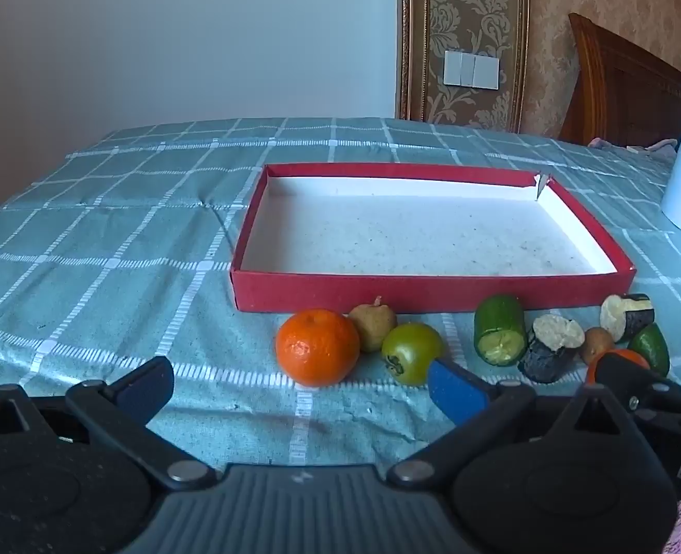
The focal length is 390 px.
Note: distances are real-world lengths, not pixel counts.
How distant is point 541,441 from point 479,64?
1029 mm

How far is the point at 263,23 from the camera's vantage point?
2.408 ft

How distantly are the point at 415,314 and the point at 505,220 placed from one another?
0.607 ft

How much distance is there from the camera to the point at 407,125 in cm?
66.1

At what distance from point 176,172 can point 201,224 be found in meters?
0.167

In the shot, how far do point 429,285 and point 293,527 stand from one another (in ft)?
0.649

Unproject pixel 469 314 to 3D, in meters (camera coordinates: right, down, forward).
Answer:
(0.089, 0.026, 0.254)

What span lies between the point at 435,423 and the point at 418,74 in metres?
0.863

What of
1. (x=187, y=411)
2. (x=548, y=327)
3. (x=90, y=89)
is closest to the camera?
(x=187, y=411)

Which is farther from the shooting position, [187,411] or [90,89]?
[90,89]

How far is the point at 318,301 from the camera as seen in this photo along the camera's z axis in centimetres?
23.9

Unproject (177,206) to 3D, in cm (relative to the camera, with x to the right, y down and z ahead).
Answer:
(-16.9, -7.4, 37.4)

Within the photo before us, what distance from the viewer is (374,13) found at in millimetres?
757

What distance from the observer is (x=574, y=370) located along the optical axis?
0.699 feet

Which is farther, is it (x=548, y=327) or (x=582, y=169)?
(x=582, y=169)

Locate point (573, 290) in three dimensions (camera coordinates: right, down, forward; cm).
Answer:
(17.1, 1.1, 24.5)

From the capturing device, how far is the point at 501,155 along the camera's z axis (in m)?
0.555

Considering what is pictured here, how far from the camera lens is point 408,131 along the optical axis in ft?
2.045

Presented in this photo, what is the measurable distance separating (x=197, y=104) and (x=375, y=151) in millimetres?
534

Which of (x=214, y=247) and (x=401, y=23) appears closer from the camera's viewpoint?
(x=214, y=247)

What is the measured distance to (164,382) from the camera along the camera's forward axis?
11.7 centimetres

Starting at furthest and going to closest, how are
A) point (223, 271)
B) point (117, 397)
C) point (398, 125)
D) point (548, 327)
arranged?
point (398, 125) → point (223, 271) → point (548, 327) → point (117, 397)

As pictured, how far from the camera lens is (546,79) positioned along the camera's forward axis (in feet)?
3.192
